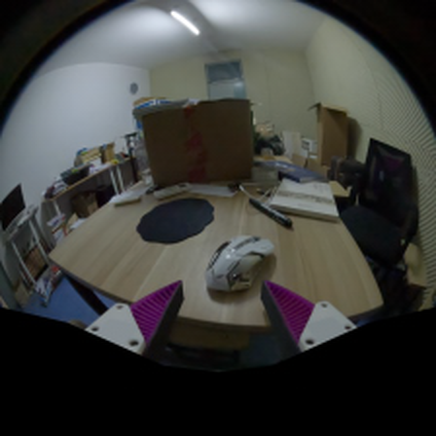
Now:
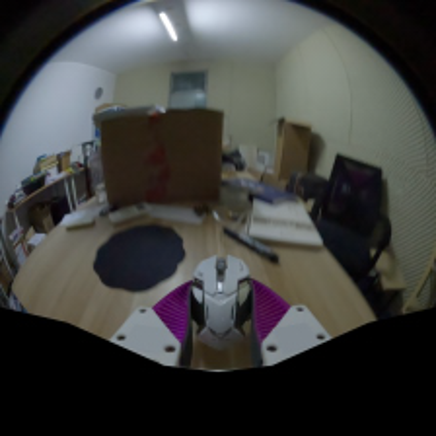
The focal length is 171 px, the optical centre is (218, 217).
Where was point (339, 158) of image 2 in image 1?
[373, 143]
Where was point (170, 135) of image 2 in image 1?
[204, 123]
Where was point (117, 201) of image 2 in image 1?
[162, 182]
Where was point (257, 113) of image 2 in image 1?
[297, 100]
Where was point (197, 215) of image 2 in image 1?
[231, 190]
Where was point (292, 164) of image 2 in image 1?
[333, 150]
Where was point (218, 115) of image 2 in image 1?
[246, 104]
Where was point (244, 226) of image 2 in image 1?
[268, 198]
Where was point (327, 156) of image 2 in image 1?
[364, 142]
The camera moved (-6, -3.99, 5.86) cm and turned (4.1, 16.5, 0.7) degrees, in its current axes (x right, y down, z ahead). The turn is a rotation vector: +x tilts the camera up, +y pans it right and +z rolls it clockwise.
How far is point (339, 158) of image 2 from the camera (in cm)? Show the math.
Match in image 1: (373, 143)
Lens distortion: too large to triangulate
Estimated depth ≈ 102.4 cm
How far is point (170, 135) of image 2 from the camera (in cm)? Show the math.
Match in image 1: (204, 123)
Lens distortion: too large to triangulate
Estimated depth ≈ 46.7 cm
